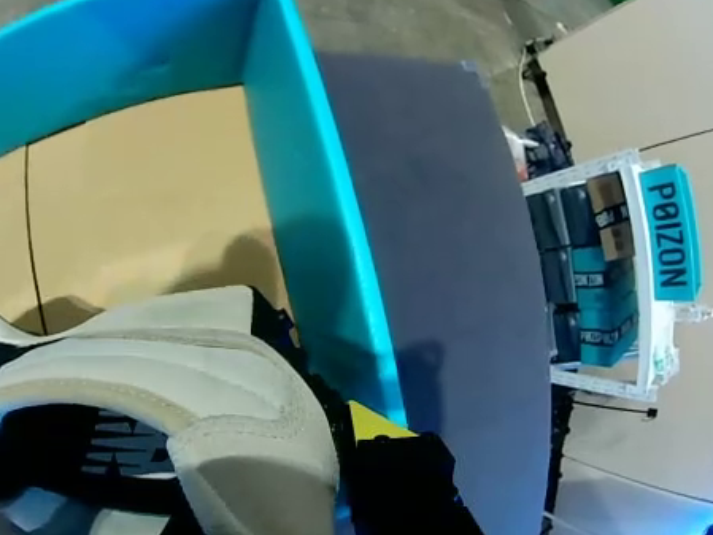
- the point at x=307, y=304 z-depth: 21.6 centimetres.
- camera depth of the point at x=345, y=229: 13.7 centimetres.
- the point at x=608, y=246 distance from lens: 90.7 centimetres.
